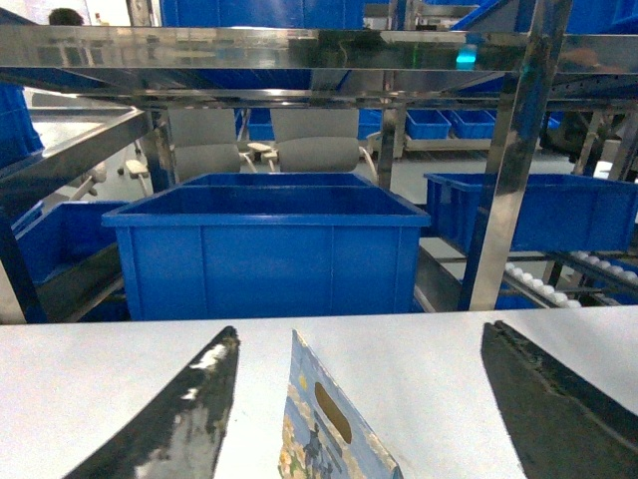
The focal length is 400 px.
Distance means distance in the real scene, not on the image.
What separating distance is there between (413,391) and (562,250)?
760 mm

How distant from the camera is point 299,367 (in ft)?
0.948

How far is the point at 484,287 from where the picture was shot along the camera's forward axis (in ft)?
1.830

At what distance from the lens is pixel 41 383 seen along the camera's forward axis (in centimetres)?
44.1

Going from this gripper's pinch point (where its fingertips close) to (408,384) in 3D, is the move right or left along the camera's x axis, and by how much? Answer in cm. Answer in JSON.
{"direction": "right", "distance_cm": 8.1}

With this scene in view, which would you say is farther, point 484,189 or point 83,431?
point 484,189

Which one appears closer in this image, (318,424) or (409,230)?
(318,424)

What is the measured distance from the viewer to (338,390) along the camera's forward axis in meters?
0.240

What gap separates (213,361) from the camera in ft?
0.270

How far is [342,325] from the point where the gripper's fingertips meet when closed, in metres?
0.445

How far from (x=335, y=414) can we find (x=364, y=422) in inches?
1.36

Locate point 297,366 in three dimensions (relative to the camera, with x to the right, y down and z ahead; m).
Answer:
(-0.023, 0.086, 0.293)

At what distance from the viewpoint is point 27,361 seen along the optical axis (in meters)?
0.470

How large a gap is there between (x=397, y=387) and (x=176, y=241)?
0.356m

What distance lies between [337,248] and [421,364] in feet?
0.665

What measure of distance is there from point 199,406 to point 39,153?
0.832 metres

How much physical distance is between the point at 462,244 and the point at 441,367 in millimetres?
583

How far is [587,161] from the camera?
3.885 ft

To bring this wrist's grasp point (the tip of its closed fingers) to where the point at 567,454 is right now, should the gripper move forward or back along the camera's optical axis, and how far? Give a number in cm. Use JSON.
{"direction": "back", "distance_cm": 2.6}

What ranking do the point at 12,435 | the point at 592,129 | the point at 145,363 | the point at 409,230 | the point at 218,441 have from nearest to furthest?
1. the point at 218,441
2. the point at 12,435
3. the point at 145,363
4. the point at 409,230
5. the point at 592,129

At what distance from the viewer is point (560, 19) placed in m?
0.404

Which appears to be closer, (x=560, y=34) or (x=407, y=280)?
(x=560, y=34)

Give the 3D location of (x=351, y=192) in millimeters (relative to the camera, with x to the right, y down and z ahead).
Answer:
(51, -129, 912)

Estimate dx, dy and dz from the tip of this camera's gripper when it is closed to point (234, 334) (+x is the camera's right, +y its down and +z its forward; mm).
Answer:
(-33, 0, 5)

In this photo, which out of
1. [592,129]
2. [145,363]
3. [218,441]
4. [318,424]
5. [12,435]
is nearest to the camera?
[218,441]

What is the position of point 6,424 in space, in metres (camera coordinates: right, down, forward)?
(-0.319, 0.174, 0.394)

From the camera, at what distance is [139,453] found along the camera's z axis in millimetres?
62
